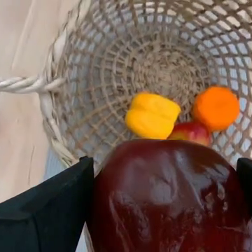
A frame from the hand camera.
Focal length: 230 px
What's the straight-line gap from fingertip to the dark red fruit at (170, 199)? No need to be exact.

I'd put it at 3 centimeters.

